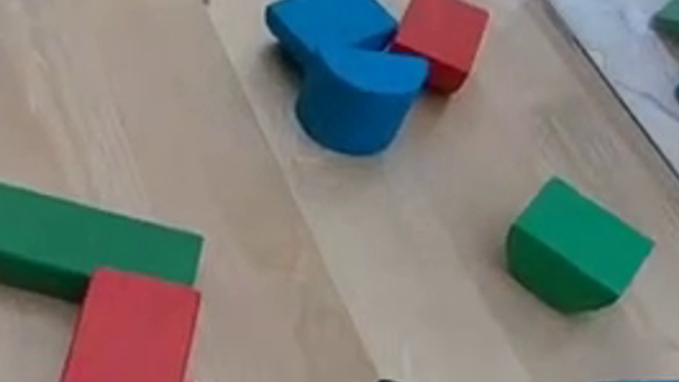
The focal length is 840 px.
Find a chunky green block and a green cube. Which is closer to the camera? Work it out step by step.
Chunky green block: pixel (14, 237), depth ≈ 23.0 cm
Green cube: pixel (577, 252), depth ≈ 25.5 cm
Compare the depths: 23.0 < 25.5
Answer: chunky green block
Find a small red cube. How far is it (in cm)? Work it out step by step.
Pixel: (447, 21)
Edge pixels: (401, 25), (475, 56)
Size in pixels = √((475 − 401)² + (56 − 25)²) = 80 px
Real size ≈ 2.8 cm
Distance from the camera = focal length × real size / size in pixels = 840 × 2.8 / 80 = 29.4 cm
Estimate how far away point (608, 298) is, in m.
0.252
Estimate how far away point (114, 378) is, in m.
0.207
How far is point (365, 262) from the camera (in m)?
0.264
